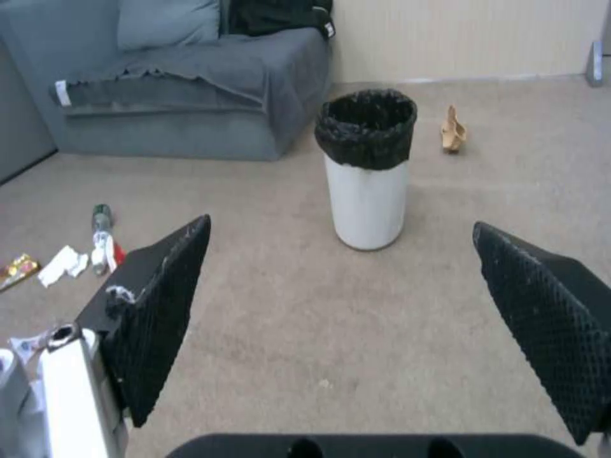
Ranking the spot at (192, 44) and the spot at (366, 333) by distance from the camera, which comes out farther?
the spot at (192, 44)
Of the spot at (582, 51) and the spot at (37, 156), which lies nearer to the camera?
the spot at (582, 51)
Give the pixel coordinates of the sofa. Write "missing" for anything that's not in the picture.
(191, 95)
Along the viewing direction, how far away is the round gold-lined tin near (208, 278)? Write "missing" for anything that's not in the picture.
missing
